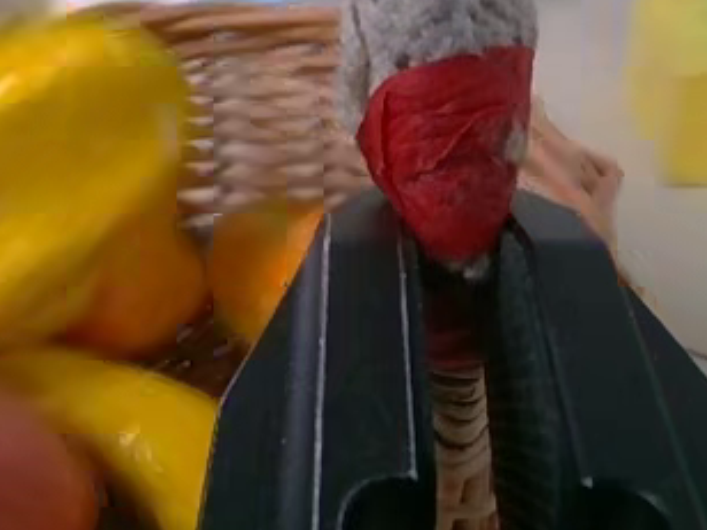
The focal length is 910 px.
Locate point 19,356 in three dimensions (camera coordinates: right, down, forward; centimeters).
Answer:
(-7.0, 1.9, 19.3)

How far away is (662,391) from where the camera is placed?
66mm

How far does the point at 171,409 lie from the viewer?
0.609 ft

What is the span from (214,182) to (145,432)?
0.090 metres

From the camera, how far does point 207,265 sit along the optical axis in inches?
9.38

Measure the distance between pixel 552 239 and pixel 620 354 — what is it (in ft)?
0.047

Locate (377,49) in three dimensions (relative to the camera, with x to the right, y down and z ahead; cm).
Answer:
(0.2, -1.9, 7.9)

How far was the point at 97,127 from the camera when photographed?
0.640 feet

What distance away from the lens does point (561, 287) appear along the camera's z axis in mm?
73

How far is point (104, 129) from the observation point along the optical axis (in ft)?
0.644

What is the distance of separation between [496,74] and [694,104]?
0.262 meters

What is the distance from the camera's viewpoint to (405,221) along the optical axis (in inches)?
3.19

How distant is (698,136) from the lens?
318mm

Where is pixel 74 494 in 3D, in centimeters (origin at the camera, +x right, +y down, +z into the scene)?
(-5.3, 4.4, 17.8)

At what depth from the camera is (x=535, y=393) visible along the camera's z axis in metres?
0.067
